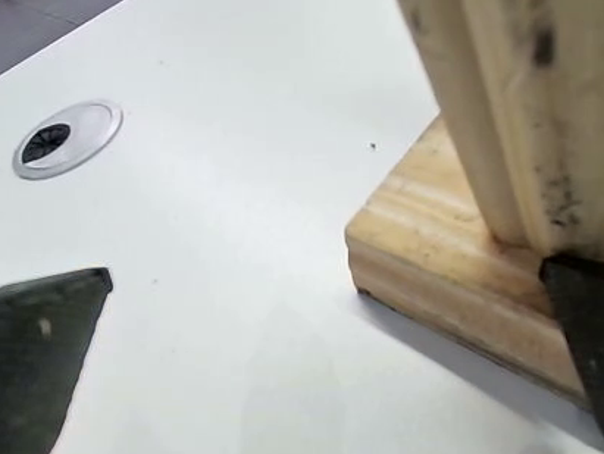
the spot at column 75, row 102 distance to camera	30.2 cm.
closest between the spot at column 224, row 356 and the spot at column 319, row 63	The spot at column 224, row 356.
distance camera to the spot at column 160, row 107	27.6 cm.
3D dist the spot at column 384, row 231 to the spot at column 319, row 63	16.7 cm.
